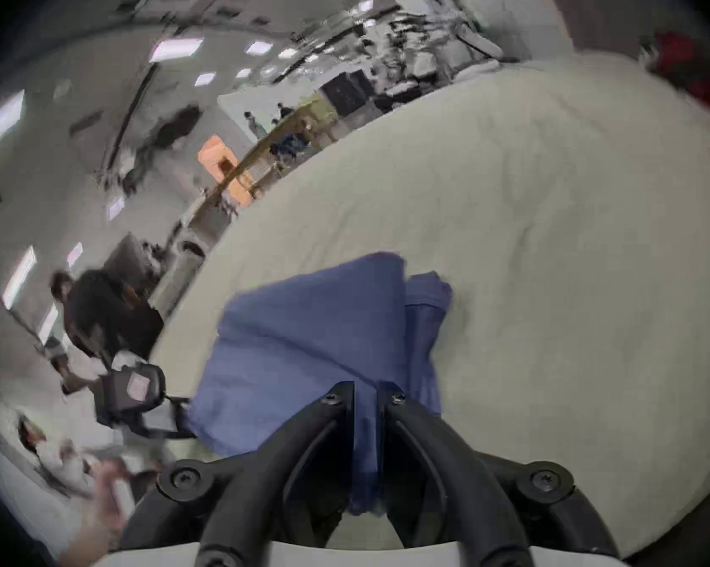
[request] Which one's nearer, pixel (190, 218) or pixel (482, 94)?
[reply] Pixel (482, 94)
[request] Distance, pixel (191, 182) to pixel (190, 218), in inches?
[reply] ~227.9 inches
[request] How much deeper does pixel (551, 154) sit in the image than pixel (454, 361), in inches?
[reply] ~1.7 inches
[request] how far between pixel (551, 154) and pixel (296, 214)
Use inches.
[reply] ~18.1 inches
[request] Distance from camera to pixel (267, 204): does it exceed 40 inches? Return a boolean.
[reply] False
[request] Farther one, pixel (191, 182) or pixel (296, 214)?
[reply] Pixel (191, 182)
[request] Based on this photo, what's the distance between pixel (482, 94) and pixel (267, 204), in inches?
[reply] ~31.0 inches
